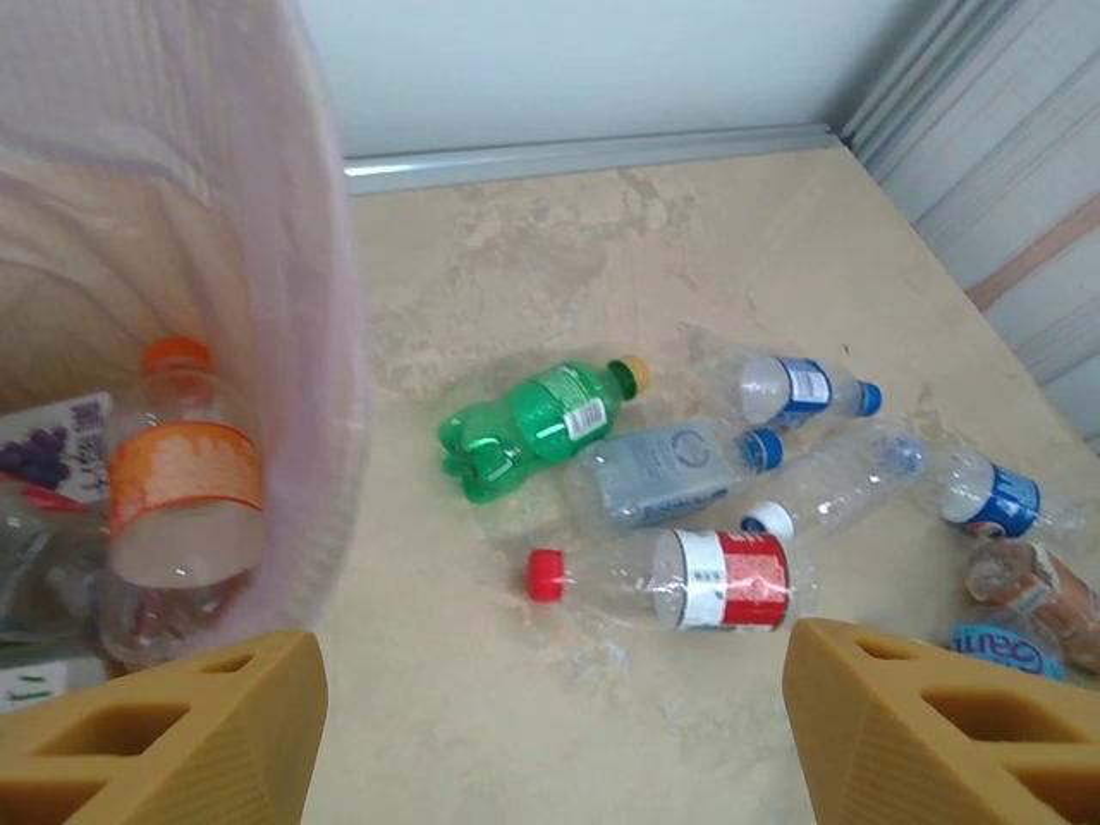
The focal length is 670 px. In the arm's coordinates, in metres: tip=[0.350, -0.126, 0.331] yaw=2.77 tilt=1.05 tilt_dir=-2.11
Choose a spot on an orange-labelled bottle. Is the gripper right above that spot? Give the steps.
Orange-labelled bottle: pixel (181, 499)
Where the gripper would land: (368, 784)
Gap right in the picture ≈ -0.091 m
Gap up in the picture ≈ 0.080 m
Picture right, in the arm's axes = (cos(yaw), sin(yaw)) = (cos(2.77), sin(2.77)) = (-0.932, 0.363)
Picture up, in the arm's axes = (-sin(yaw), cos(yaw)) = (-0.363, -0.932)
Move = gap right * picture right + gap up * picture up = -0.091 * (-0.932, 0.363) + 0.080 * (-0.363, -0.932) = (0.056, -0.108) m
New position = tip + move = (0.350, -0.126) + (0.056, -0.108) = (0.406, -0.234) m
Distance to move = sqrt(0.056^2 + (-0.108)^2) = 0.122 m
Lined up (within 0.02 m)? 0.122 >= 0.02, so no
